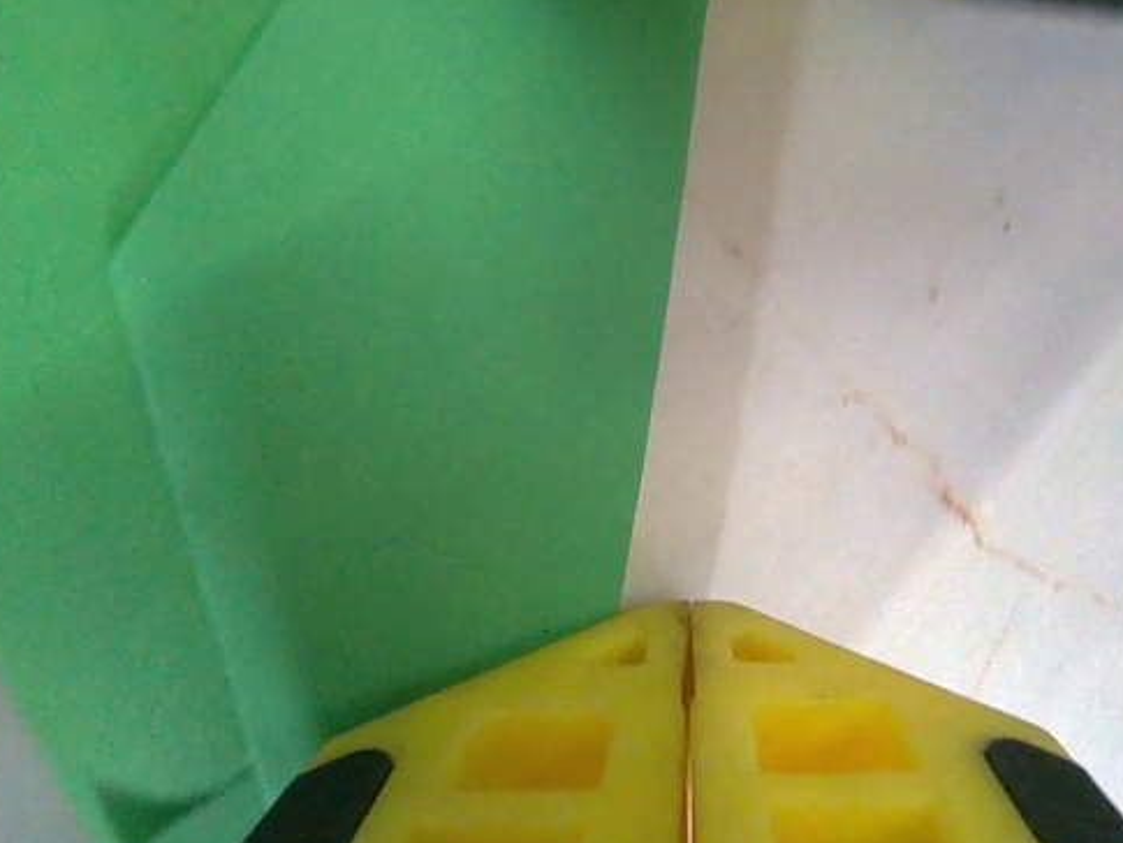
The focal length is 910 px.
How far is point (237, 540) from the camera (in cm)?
6.7
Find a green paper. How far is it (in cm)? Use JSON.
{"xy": [394, 274], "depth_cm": 7.1}
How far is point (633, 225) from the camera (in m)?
0.082
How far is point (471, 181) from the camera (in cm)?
7.3
